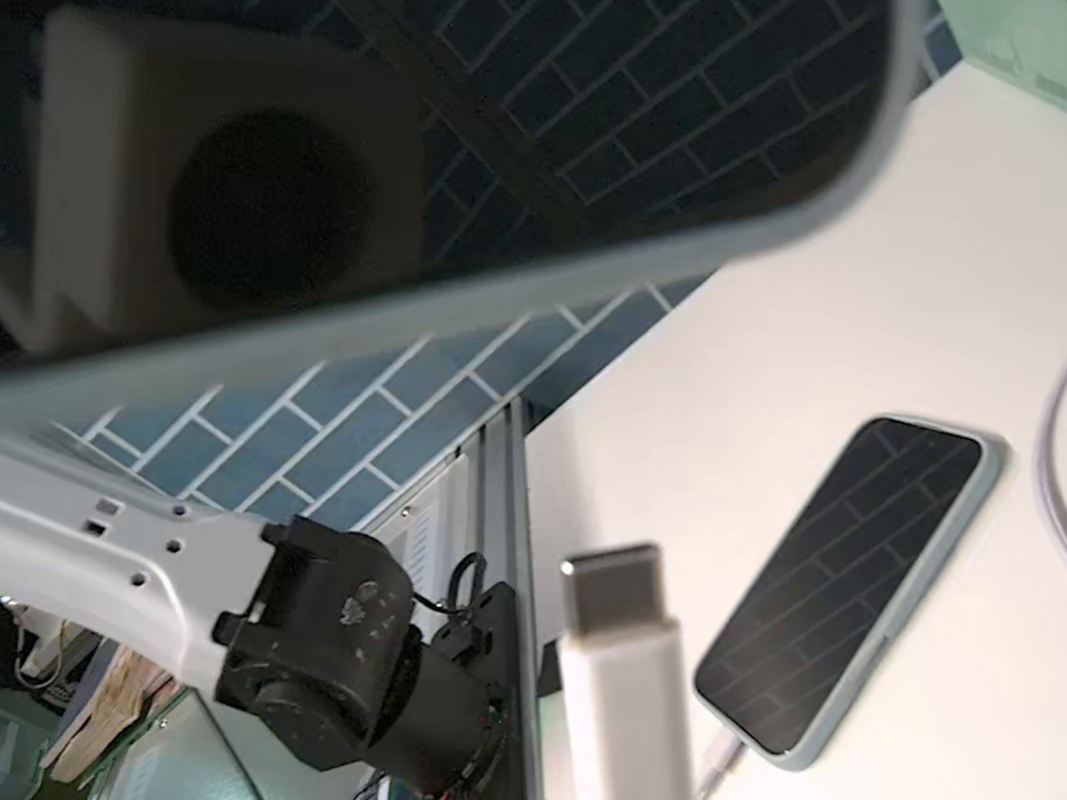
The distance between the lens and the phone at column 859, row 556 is 339 mm.
